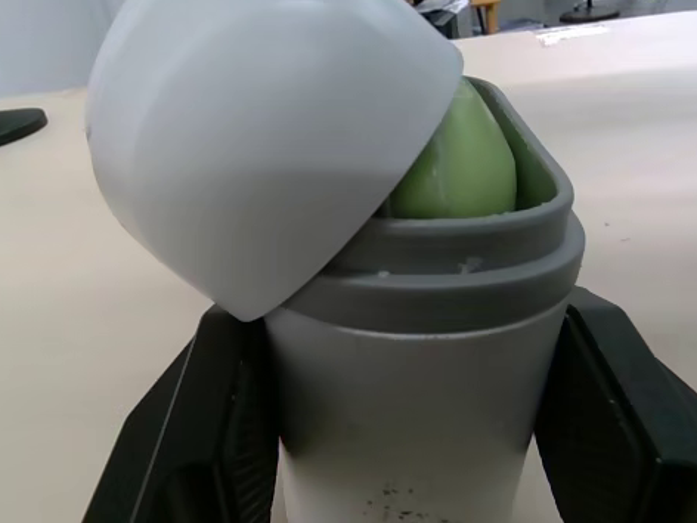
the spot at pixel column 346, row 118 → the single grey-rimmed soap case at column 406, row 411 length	3.6 cm
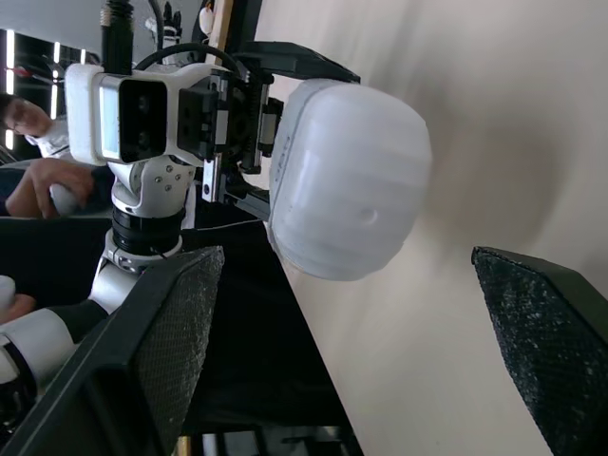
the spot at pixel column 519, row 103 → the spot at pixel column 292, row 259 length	10.0 cm
